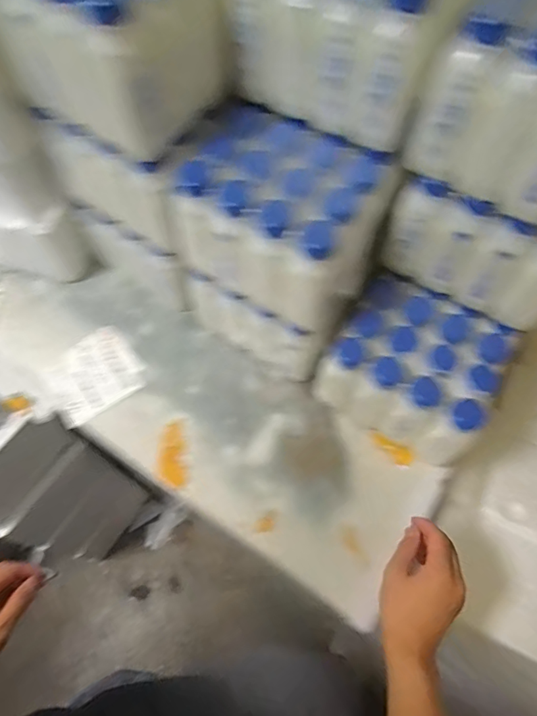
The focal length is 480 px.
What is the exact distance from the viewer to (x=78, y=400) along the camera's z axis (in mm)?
720

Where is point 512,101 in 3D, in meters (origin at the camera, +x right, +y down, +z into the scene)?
(0.204, -0.215, 0.404)

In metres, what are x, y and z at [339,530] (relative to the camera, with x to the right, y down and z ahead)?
(0.094, 0.229, 0.644)

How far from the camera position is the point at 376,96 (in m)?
0.47

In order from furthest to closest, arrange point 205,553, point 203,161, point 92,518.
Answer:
point 205,553, point 92,518, point 203,161

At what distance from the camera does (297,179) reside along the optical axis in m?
0.51

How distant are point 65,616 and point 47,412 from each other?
844 millimetres

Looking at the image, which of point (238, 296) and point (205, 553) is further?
point (205, 553)

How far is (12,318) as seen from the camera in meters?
0.78

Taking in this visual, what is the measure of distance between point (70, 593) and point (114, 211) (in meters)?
1.09

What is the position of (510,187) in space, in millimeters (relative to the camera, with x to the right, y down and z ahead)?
(233, -164, 465)

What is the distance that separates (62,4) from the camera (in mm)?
407

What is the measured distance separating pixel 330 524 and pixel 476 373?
0.27m

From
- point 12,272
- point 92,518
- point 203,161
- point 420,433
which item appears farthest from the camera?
point 92,518

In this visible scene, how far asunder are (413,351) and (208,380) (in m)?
0.30

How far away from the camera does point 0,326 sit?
773mm

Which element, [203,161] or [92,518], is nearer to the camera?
[203,161]

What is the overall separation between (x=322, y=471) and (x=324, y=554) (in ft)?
0.35

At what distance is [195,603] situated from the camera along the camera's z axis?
4.172 feet

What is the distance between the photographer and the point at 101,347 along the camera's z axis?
75.6cm

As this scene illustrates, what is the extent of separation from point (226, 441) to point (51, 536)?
2.000 feet

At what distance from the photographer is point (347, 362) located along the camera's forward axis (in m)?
0.60

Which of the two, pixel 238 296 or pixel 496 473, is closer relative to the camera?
pixel 238 296
